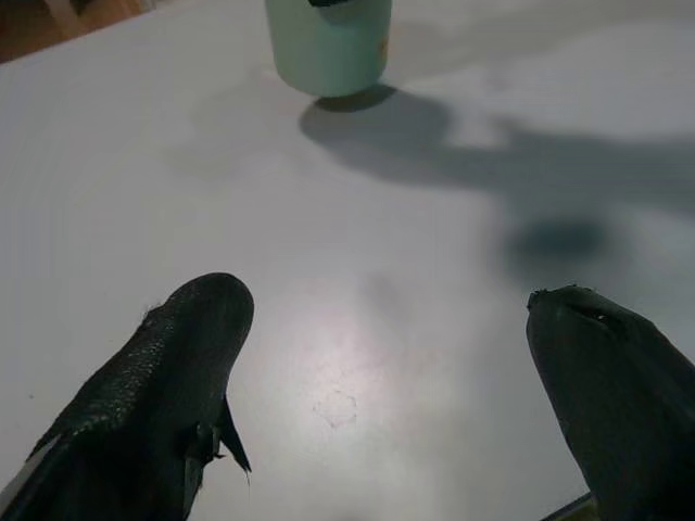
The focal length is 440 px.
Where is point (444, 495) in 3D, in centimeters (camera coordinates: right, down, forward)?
(3.4, 8.5, 16.0)

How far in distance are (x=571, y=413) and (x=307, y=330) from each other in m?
0.142

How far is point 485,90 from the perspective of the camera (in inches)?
11.76

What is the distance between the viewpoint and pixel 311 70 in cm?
27.7

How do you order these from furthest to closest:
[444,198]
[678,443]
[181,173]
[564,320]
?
1. [181,173]
2. [444,198]
3. [564,320]
4. [678,443]

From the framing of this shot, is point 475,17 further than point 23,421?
Yes

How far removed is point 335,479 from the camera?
171 mm

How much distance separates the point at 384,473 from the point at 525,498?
0.163 feet

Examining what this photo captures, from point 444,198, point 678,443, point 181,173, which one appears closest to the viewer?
point 678,443

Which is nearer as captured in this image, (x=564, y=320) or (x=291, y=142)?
(x=564, y=320)

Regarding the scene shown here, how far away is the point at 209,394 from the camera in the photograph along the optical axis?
0.079 metres

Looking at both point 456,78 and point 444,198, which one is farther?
point 456,78

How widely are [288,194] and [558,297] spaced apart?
0.659ft

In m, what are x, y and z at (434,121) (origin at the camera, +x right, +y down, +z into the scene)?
(0.055, -0.091, 0.287)

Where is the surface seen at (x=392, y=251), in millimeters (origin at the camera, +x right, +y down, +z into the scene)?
(22, -5, 230)

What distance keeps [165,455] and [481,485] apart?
0.429ft

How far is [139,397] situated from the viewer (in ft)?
0.200

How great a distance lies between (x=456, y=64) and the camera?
0.322m

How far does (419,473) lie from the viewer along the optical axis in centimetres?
16.6

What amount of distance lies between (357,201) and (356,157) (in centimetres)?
3.8

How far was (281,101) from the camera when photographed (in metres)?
0.331

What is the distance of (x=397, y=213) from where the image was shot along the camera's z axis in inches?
9.63

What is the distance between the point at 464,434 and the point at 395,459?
1.10 inches
